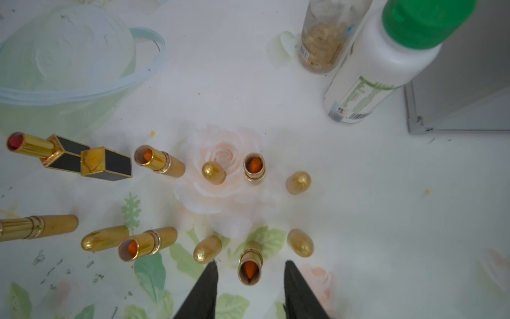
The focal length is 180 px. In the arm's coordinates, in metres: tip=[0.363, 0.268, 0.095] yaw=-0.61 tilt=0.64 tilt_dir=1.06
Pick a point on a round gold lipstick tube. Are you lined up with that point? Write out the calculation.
Round gold lipstick tube: at (249, 271)
Spot straight below the gripper: (257, 236)
Offset right in the picture ≈ -0.003 m
Offset up in the picture ≈ -0.013 m
Picture right, in the arm's axes = (cos(yaw), sin(yaw)) = (cos(-0.61), sin(-0.61)) = (0.820, -0.573)
Picture up, in the arm's axes = (-sin(yaw), cos(yaw)) = (0.573, 0.820)
Move = offset right × picture right + offset up × picture up = -0.003 × (0.820, -0.573) + (-0.013) × (0.573, 0.820) = (-0.010, -0.009) m
Target = tip + move = (0.363, 0.268) + (-0.010, -0.009) = (0.353, 0.259) m
Length of the move = √((-0.010)² + (-0.009)²) = 0.013 m
Lined up (within 0.02 m)? 0.013 < 0.02, so yes
